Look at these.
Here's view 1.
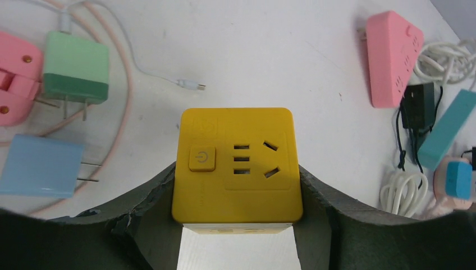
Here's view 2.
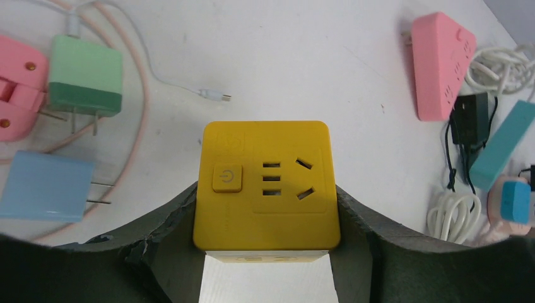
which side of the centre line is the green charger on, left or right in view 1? left
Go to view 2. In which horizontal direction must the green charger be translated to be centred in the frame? right
